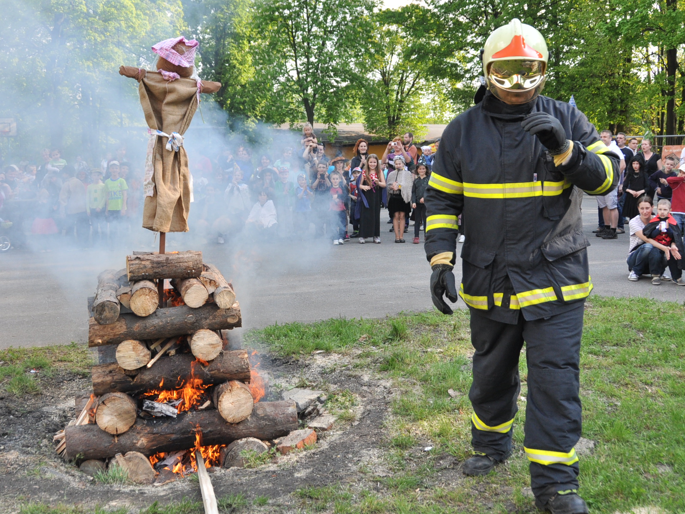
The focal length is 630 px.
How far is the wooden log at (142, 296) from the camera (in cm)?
414.8
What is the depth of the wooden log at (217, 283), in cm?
434.4
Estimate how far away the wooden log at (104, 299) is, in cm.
406.2
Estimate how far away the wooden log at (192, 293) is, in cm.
425.0
